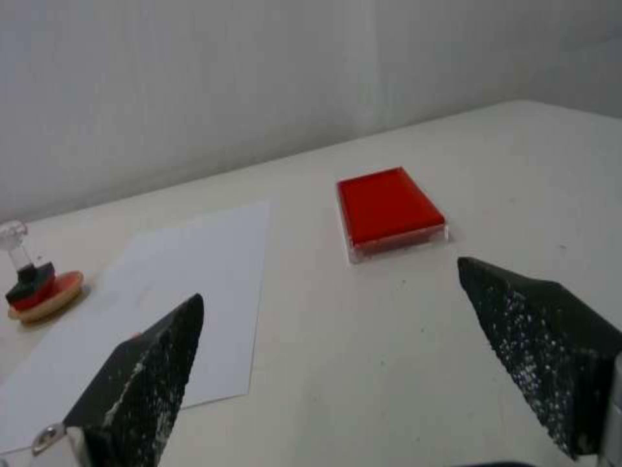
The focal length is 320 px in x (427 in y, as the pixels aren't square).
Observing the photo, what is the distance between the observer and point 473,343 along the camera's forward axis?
199 mm

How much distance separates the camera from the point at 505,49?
587 mm

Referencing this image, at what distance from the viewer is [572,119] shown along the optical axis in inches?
18.88

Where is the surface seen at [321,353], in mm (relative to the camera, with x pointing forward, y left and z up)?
(219, -7, -62)

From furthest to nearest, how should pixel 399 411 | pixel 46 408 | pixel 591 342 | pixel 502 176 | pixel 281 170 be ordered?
pixel 281 170
pixel 502 176
pixel 46 408
pixel 399 411
pixel 591 342

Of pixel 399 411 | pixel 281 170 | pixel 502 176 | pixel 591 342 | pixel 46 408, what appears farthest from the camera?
pixel 281 170

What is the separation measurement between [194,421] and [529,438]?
18.3 cm

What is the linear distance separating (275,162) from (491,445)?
1.723ft

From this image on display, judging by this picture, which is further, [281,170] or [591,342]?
[281,170]

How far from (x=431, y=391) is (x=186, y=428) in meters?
0.149

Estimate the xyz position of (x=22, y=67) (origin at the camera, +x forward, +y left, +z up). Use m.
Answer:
(0.595, 0.553, 0.240)

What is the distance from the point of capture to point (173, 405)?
0.095 metres

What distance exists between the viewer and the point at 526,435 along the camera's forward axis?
148 mm

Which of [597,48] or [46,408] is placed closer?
[46,408]

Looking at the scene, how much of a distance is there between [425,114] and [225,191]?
404 millimetres

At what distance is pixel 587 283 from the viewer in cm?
21.7

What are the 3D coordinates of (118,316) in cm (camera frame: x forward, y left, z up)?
(30.7, 19.0, -6.0)

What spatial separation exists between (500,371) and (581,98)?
0.662 m

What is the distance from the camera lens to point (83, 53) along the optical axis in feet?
1.934

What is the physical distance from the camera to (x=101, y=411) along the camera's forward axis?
7.0cm

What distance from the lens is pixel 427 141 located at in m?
0.530

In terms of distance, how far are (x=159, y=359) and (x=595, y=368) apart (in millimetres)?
109

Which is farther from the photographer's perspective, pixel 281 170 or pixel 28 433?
pixel 281 170
